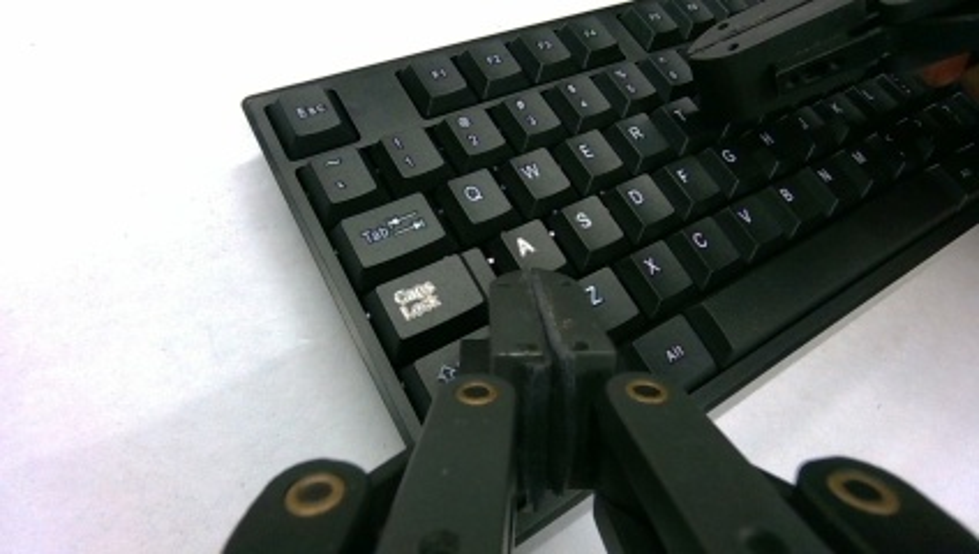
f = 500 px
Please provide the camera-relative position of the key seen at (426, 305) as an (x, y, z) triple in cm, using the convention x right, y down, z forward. [-1.4, 0.6, 11.4]
